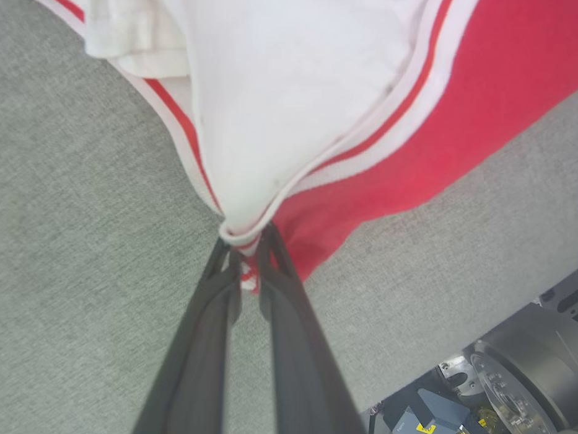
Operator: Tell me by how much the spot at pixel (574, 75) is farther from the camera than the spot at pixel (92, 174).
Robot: 0.027 m.
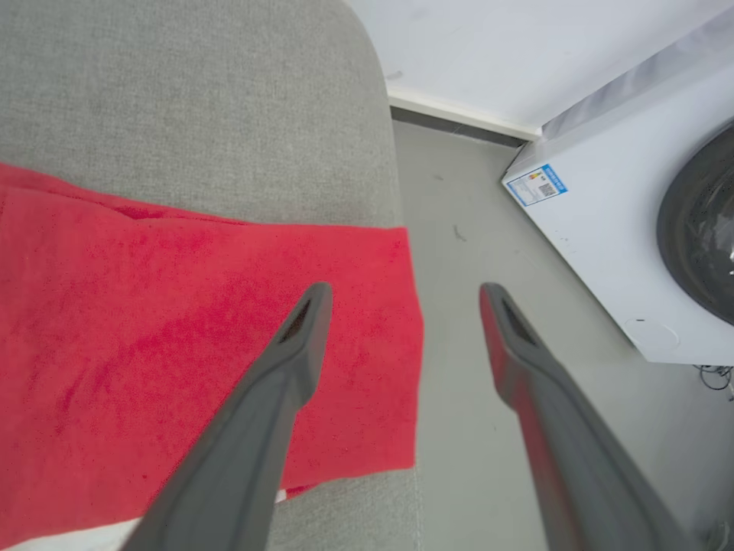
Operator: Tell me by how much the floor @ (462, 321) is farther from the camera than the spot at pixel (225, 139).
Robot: 0.446 m.
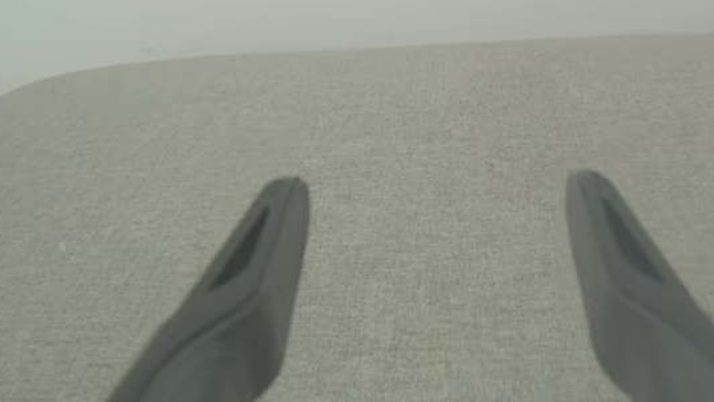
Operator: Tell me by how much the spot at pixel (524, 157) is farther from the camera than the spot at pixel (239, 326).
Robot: 0.248 m.
